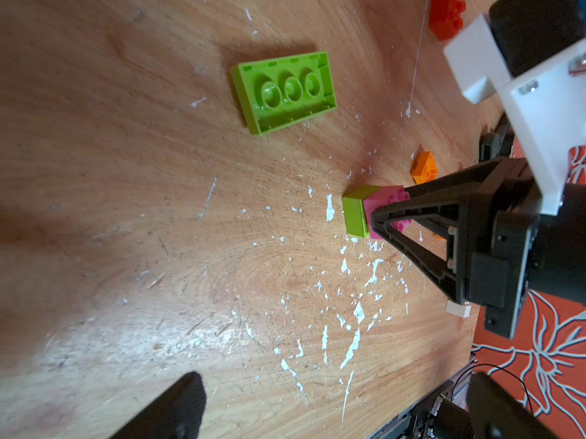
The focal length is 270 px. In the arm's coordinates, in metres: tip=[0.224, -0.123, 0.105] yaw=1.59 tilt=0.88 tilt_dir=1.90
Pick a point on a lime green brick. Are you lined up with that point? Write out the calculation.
Lime green brick: pixel (285, 91)
Where the gripper would land if it went straight down: (214, 303)
Error right in the picture ≈ 0.045 m
Error up in the picture ≈ 0.109 m
Picture right, in the arm's axes = (cos(yaw), sin(yaw)) = (cos(1.59), sin(1.59)) = (-0.019, 1.000)
Picture up, in the arm's axes = (-sin(yaw), cos(yaw)) = (-1.000, -0.019)
Move = error right · picture right + error up · picture up = 0.045 · (-0.019, 1.000) + 0.109 · (-1.000, -0.019) = (-0.110, 0.043) m
Target = tip + move = (0.224, -0.123) + (-0.110, 0.043) = (0.114, -0.080) m
Distance to move = √((-0.110)² + 0.043²) = 0.118 m
Lined up (within 0.02 m)? 0.118 ≥ 0.02, so no
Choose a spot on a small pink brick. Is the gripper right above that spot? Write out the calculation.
Small pink brick: pixel (390, 194)
Where the gripper would land if it went straight down: (214, 303)
Error right in the picture ≈ 0.125 m
Error up in the picture ≈ 0.050 m
Picture right, in the arm's axes = (cos(yaw), sin(yaw)) = (cos(1.59), sin(1.59)) = (-0.019, 1.000)
Picture up, in the arm's axes = (-sin(yaw), cos(yaw)) = (-1.000, -0.019)
Move = error right · picture right + error up · picture up = 0.125 · (-0.019, 1.000) + 0.050 · (-1.000, -0.019) = (-0.052, 0.124) m
Target = tip + move = (0.224, -0.123) + (-0.052, 0.124) = (0.172, 0.001) m
Distance to move = √((-0.052)² + 0.124²) = 0.134 m
Lined up (within 0.02 m)? 0.134 ≥ 0.02, so no
